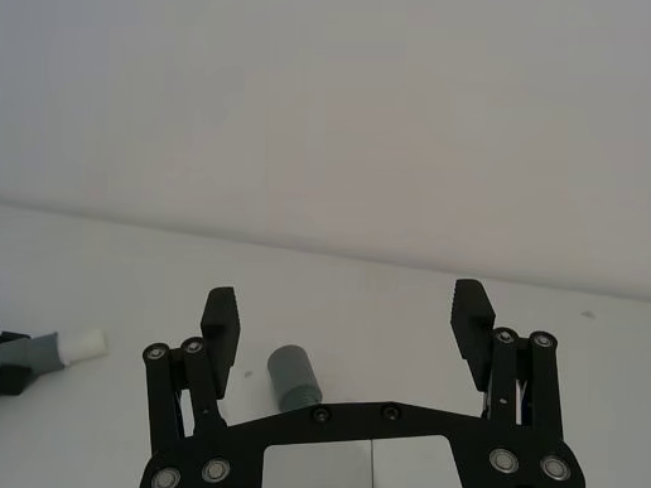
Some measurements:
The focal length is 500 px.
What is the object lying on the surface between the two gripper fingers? It is a short cylindrical piece that looks like a cap or sleeve.
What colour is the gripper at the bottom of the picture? The gripper is black.
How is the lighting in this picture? Dim and fairly even
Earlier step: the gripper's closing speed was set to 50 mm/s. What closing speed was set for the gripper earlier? 50 mm/s
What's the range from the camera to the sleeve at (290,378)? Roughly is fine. 280 millimeters.
